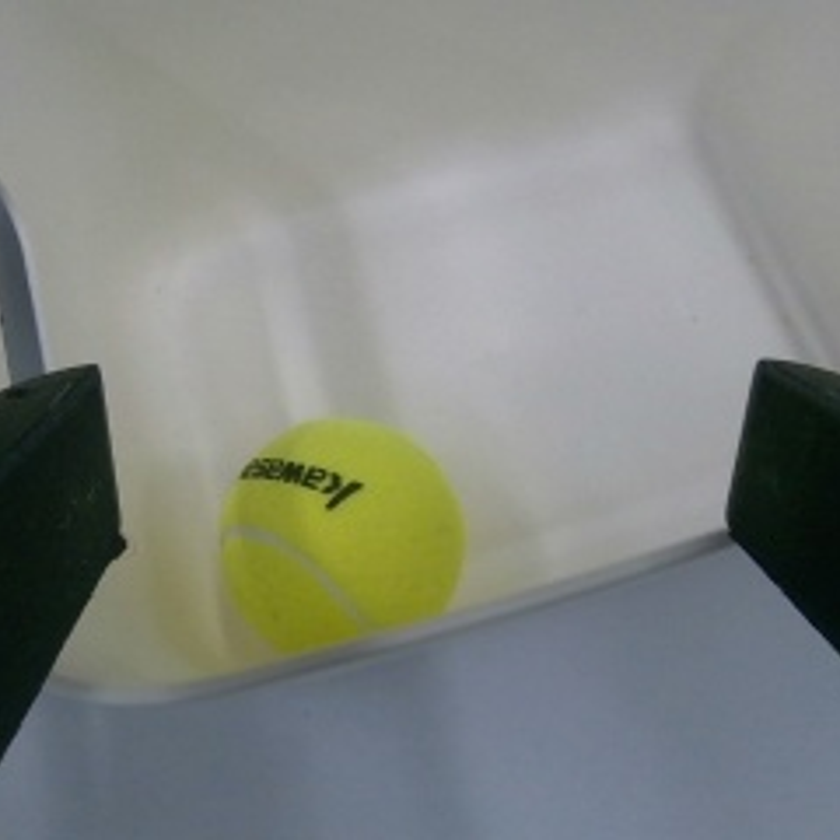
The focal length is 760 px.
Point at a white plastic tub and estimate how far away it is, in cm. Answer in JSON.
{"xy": [540, 211], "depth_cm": 28.8}
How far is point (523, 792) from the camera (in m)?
0.223
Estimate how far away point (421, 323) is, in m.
0.274
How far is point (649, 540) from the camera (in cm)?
24.3
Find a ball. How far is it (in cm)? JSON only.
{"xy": [337, 533], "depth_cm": 17.5}
